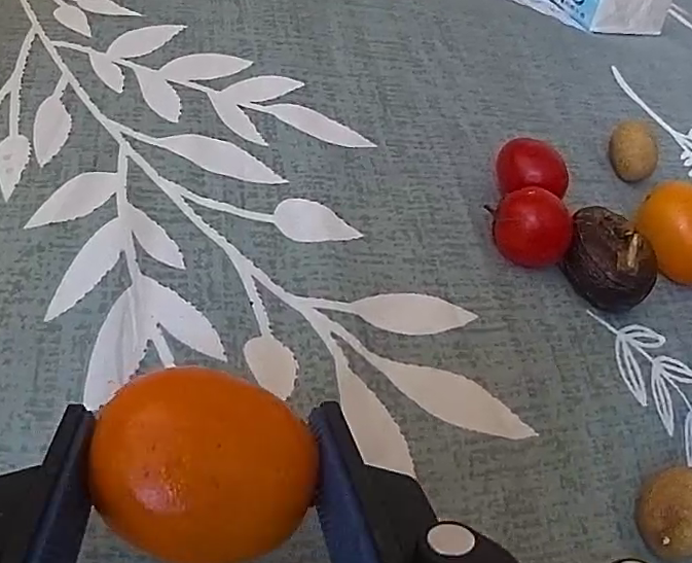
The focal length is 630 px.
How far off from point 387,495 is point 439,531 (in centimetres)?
1.3

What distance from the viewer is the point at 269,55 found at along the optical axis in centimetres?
25.7

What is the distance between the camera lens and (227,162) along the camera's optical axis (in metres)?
0.21

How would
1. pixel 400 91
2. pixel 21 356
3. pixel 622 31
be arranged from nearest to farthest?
1. pixel 21 356
2. pixel 400 91
3. pixel 622 31

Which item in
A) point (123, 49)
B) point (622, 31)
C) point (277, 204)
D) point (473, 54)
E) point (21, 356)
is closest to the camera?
point (21, 356)

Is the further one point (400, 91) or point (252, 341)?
point (400, 91)

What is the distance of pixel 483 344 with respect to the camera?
0.19 metres

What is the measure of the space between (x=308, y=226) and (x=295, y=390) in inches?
2.32

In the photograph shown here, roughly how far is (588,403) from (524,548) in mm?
54

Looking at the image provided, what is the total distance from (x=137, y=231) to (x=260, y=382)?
0.06 metres

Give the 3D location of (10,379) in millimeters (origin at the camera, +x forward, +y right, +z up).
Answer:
(143, -83, -26)

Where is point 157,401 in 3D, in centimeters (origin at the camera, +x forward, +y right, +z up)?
(10.0, -3.1, -2.0)

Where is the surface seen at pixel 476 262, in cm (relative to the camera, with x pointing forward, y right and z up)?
(21.3, 4.5, 0.6)

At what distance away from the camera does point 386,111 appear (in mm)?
254

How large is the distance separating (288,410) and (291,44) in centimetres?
20.0

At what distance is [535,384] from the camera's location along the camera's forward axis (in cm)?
18.8

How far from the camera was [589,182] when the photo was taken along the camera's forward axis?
0.26 metres

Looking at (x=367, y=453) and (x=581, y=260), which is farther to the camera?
(x=581, y=260)

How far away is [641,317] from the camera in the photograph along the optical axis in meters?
0.22

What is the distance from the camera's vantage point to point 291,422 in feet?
0.35

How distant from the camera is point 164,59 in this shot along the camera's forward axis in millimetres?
239

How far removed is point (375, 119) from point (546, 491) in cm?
15.4
